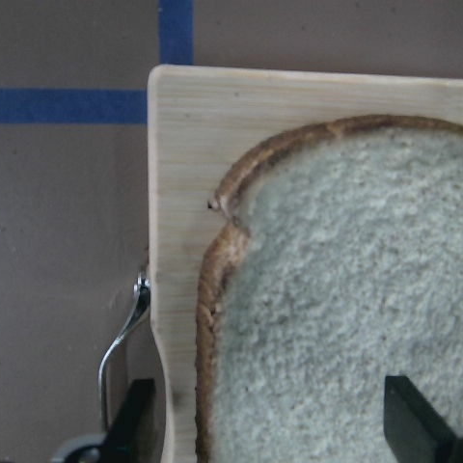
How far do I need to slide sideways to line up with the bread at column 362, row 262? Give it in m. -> Right 0.027 metres
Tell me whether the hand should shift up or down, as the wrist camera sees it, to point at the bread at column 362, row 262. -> Up
